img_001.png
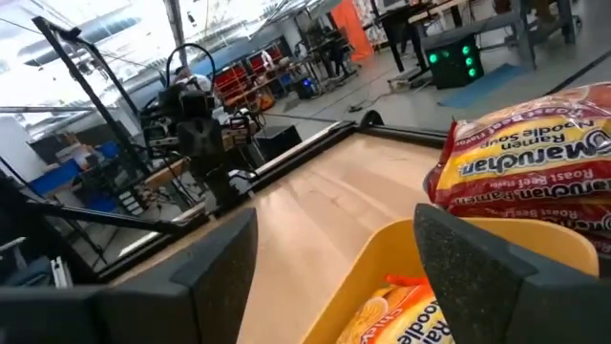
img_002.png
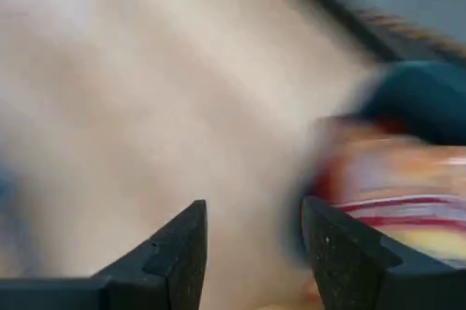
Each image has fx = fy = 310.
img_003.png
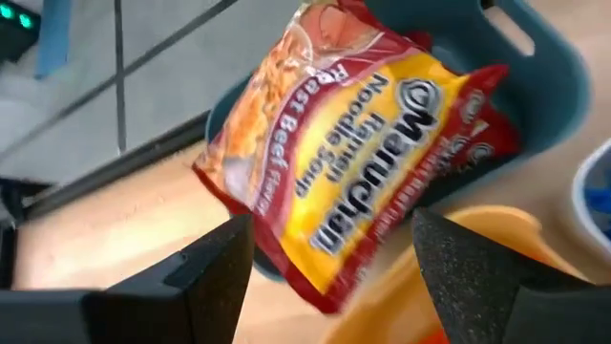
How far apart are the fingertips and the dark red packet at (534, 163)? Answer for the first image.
183 millimetres

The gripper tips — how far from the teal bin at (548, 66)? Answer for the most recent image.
139 millimetres

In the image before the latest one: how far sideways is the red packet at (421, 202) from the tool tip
right: 98 millimetres

